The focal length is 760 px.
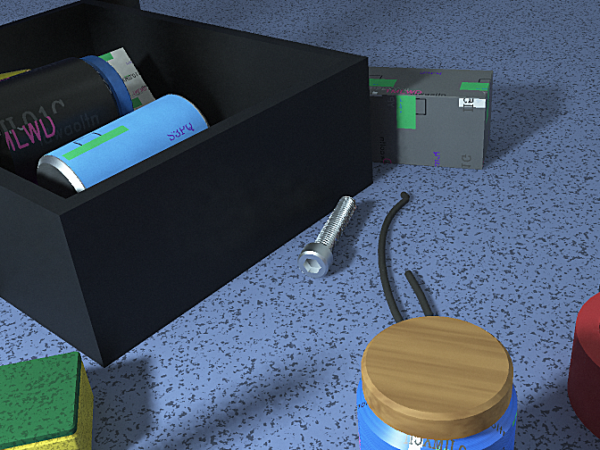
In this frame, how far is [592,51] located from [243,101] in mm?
461

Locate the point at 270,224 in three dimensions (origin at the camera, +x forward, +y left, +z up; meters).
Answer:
(0.598, 0.023, 0.000)

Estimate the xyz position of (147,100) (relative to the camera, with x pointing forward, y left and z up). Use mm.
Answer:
(769, 154, 126)

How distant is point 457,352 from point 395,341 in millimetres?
27

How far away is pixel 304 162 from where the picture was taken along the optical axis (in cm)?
60.7

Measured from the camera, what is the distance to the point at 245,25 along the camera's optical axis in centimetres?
113.0

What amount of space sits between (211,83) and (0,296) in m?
0.298

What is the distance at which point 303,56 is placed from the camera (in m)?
0.660

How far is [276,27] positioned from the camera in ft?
3.643

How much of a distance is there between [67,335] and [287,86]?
29.9 cm

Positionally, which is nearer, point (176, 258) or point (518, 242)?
point (176, 258)

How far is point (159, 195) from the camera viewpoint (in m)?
0.502

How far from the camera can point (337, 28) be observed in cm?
108.3

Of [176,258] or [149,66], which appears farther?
[149,66]

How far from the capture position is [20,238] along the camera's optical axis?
0.506 meters

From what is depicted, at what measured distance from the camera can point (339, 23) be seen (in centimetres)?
110.0
